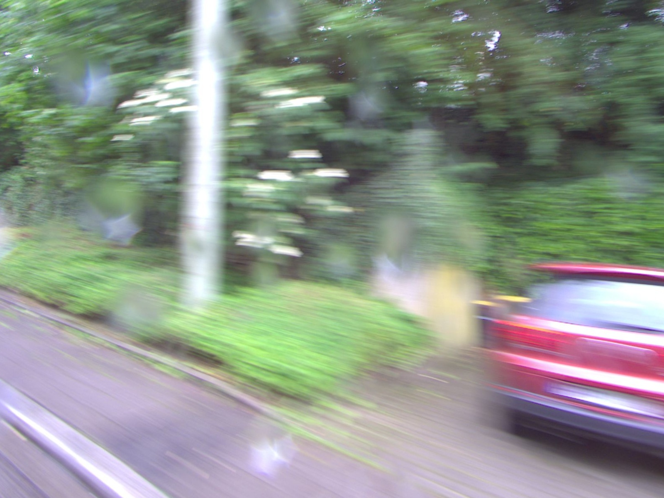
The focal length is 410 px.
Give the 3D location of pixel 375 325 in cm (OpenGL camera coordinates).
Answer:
(50, -82, -457)

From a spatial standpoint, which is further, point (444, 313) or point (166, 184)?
point (444, 313)

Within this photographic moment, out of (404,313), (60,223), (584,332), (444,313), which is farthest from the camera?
(60,223)

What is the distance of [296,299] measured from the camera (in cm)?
466

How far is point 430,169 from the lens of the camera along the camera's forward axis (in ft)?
20.8

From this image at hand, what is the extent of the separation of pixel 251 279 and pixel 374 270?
1956 mm

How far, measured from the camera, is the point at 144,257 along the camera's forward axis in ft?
24.9

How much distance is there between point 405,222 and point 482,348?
387 centimetres

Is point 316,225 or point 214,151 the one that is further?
point 316,225

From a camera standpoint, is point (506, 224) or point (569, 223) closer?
point (569, 223)

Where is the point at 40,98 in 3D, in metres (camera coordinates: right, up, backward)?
(-5.34, 2.64, -7.95)

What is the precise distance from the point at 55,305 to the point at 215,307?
2.81 m

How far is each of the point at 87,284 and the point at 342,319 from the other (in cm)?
364

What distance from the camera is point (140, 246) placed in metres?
9.44

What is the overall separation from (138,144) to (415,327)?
450 cm

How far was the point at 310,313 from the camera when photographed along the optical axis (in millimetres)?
4434

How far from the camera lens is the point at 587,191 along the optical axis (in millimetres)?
7704

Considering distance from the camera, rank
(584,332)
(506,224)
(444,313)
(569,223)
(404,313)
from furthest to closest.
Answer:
(506,224), (569,223), (444,313), (404,313), (584,332)

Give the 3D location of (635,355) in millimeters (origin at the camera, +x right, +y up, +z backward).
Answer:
(2157, -727, -2763)

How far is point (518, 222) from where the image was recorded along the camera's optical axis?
8378 millimetres

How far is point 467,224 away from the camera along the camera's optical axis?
779 centimetres

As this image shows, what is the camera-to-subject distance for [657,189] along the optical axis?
7.01 m

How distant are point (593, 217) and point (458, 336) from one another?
3.43 m
